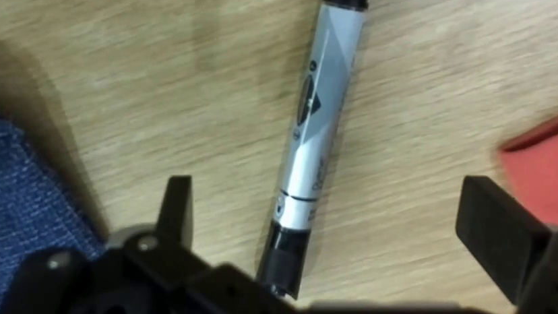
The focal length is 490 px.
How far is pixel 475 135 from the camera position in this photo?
0.673 ft

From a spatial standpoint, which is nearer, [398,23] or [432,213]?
[398,23]

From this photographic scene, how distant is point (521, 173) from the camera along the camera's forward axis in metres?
0.203

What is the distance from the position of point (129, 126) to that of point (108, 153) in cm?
1.5

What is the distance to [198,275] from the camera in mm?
96

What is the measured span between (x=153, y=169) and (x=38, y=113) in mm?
50

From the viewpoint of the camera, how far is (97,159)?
0.195 metres

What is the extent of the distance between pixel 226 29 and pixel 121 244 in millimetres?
97

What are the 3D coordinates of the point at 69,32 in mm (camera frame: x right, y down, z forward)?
(-77, -46, 175)

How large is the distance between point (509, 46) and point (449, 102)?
1.13 inches

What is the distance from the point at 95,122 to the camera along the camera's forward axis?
0.189m

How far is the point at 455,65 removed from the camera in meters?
0.194

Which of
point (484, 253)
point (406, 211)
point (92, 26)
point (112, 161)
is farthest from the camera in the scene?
point (406, 211)

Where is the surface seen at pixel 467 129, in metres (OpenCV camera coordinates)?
(0.074, -0.011, 0.204)

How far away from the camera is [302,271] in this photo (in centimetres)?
20.5

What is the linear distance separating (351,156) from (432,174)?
0.035m

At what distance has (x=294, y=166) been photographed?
7.36 inches

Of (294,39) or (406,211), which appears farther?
(406,211)

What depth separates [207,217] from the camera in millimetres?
209

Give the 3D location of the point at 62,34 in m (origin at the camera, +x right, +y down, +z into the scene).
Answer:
(-0.080, -0.046, 0.175)

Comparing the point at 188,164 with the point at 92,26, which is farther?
the point at 188,164

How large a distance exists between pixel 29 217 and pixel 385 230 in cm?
14.8

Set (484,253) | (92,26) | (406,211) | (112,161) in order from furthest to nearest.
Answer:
(406,211) → (112,161) → (92,26) → (484,253)
